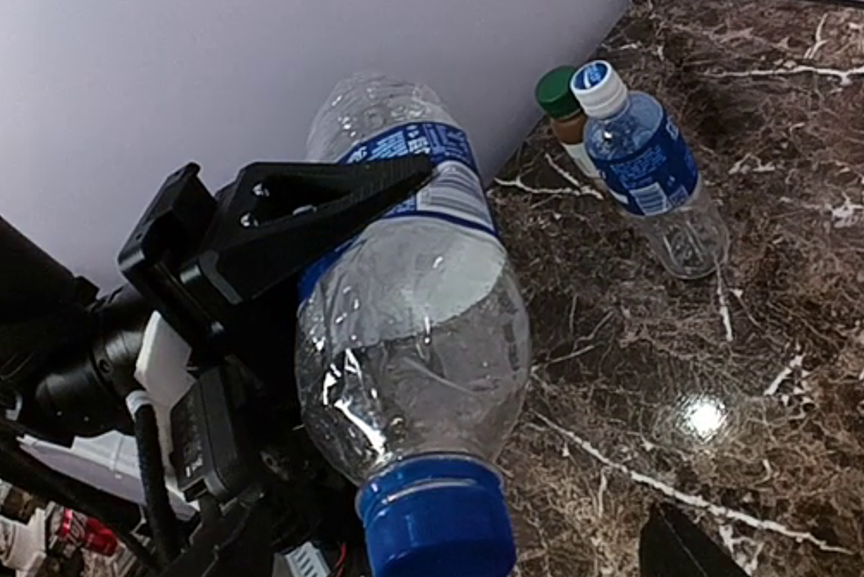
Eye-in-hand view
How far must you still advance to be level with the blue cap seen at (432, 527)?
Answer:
about 0.6 cm
